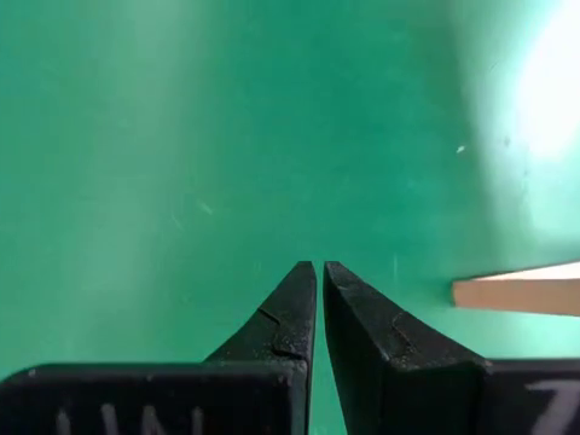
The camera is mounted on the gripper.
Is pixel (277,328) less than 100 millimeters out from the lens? yep
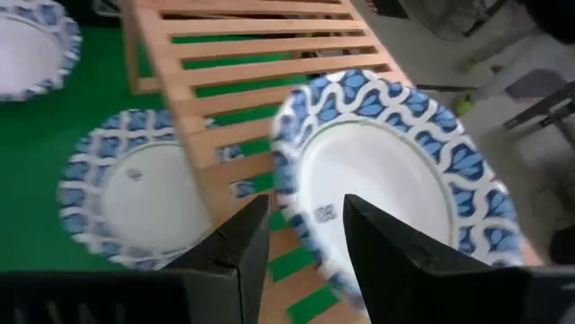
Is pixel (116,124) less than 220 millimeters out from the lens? nope
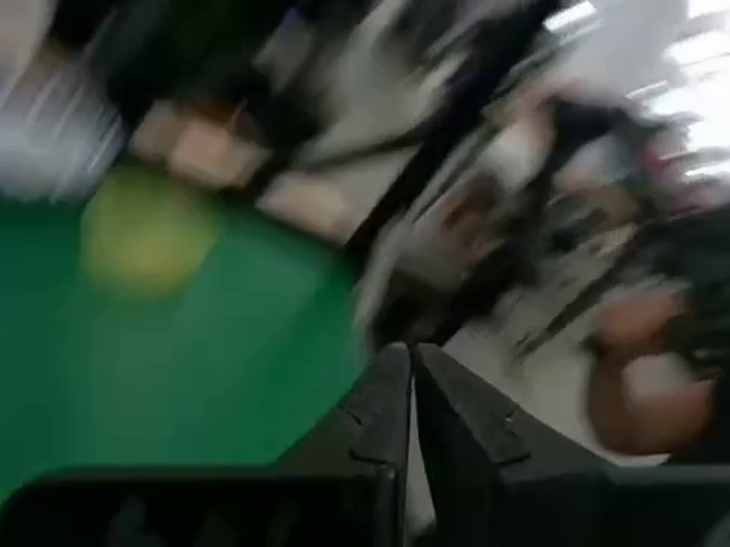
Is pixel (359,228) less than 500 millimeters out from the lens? nope
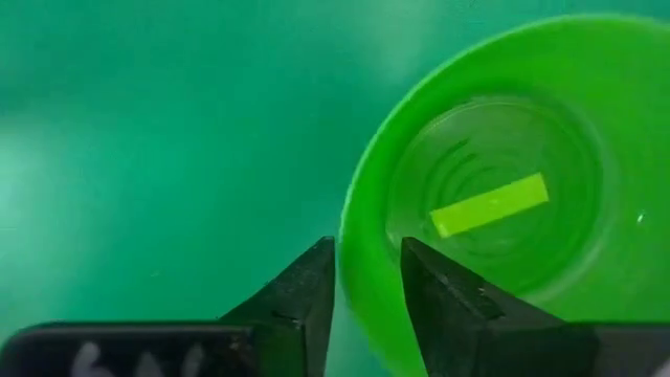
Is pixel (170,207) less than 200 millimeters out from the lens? yep
